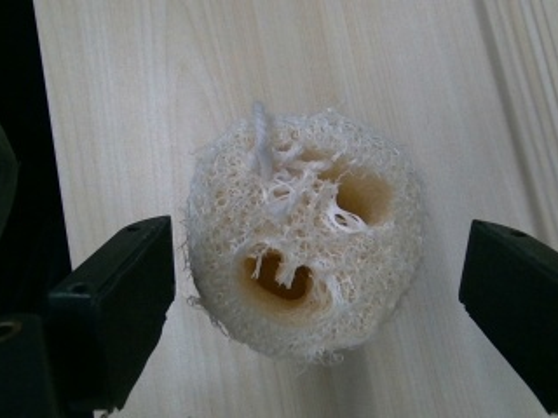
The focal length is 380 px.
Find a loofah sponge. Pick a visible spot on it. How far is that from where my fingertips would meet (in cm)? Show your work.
Where the fingertips would meet: pixel (309, 238), depth ≈ 11.2 cm
Loofah sponge: pixel (304, 220), depth ≈ 8.9 cm
Ahead = object depth - fingertip depth = 8.9 - 11.2 = -2.3 cm
Right of the fingertips ≈ -0.3 cm
Down from the fingertips ≈ -0.6 cm
Total distance = sqrt(ahead^2 + right^2 + down^2) = sqrt((-2.3)^2 + (-0.3)^2 + (-0.6)^2) = 2.4 cm
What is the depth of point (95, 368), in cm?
6.5
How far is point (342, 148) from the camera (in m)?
0.091
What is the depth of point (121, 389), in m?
0.070
